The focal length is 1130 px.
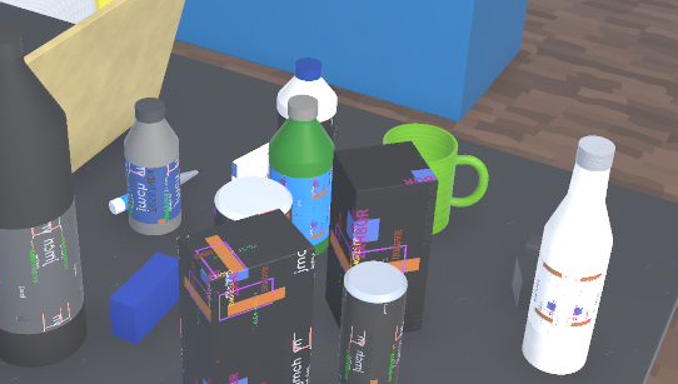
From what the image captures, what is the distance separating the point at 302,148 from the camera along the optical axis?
43.29 inches

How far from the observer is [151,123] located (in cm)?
112.4

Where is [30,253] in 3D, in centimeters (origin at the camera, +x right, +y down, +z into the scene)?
(-26.0, 5.2, 94.5)

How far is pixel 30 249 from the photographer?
943 mm

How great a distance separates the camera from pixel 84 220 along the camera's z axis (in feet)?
3.94

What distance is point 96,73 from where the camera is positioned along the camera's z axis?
1185 mm

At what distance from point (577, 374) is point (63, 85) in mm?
575

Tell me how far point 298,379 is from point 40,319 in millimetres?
234

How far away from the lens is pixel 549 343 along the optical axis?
102.7cm

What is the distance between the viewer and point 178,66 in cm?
149.4

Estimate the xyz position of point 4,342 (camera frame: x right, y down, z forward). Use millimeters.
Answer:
(-299, 134, 1005)

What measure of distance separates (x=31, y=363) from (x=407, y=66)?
5.616 feet

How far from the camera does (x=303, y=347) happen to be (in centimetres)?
94.2

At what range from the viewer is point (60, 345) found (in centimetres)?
101.5

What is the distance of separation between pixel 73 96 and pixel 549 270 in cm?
52.0

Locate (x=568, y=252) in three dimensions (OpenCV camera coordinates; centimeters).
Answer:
(19.7, 5.1, 96.8)
